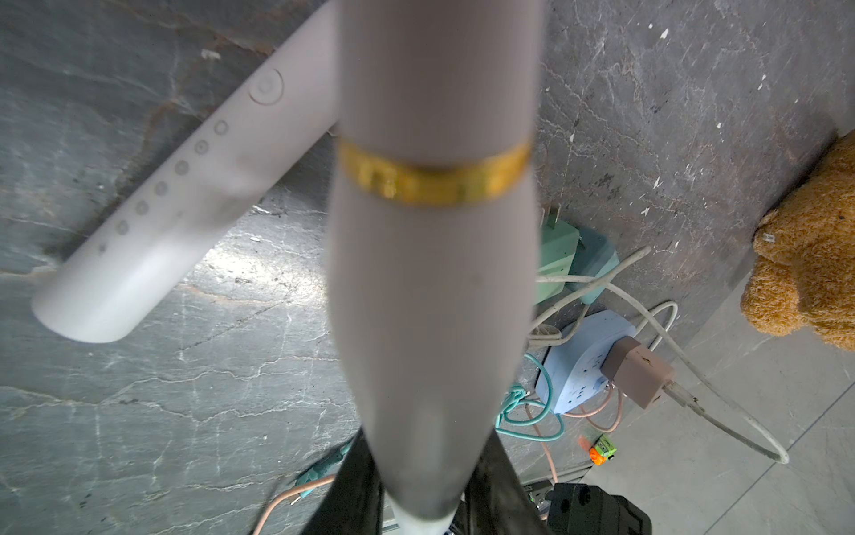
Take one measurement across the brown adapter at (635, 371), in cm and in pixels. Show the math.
Real span ≈ 4.4 cm
Edges: (620, 390), (652, 352)
Apparent span = sqrt((652 - 620)^2 + (390 - 352)^2) = 50 px
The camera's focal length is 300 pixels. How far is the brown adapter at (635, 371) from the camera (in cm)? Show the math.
Distance from the camera = focal length * real span / apparent span = 300 * 4.4 / 50 = 26.4 cm
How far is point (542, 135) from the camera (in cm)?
16.8
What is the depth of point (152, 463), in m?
0.146
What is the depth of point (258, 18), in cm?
9.3
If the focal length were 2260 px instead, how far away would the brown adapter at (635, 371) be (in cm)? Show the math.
Distance from the camera = focal length * real span / apparent span = 2260 * 4.4 / 50 = 198.9 cm
